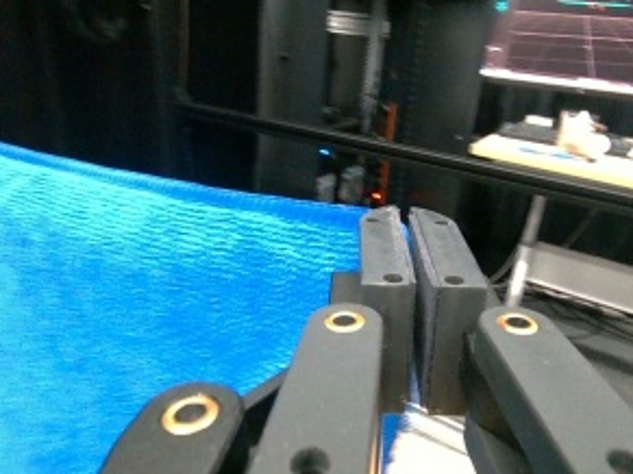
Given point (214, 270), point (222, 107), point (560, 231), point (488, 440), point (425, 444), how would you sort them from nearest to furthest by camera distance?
point (488, 440)
point (214, 270)
point (425, 444)
point (222, 107)
point (560, 231)

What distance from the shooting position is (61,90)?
4.254 ft

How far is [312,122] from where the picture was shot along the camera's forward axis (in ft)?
4.88

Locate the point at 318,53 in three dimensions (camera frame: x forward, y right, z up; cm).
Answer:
(139.5, 1.0, 54.3)

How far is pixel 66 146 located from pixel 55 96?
13.4 cm

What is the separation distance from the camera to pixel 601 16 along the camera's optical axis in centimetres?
118.0

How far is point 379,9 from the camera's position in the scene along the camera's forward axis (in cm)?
184.9

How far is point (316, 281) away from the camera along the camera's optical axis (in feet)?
0.54

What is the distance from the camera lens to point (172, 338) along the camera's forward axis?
18.4 centimetres

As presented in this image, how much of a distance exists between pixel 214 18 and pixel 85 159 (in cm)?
53.8

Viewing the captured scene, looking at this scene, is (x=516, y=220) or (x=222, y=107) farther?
(x=516, y=220)

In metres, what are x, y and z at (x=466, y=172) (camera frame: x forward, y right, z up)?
(0.965, 0.317, 0.135)

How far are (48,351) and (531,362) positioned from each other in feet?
0.65

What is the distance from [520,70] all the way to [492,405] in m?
1.47

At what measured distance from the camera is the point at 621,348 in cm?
159.6

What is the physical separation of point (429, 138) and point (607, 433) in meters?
1.72

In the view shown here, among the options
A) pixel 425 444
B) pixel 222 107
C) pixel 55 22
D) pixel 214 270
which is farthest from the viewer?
pixel 222 107

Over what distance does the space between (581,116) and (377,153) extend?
0.48 meters

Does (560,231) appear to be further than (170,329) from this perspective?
Yes

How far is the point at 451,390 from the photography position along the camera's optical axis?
8.2 centimetres

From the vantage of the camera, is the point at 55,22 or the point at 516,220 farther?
the point at 516,220

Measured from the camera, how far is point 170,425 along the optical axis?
0.186 feet

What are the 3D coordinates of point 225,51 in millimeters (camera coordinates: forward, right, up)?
(1350, -251, 522)
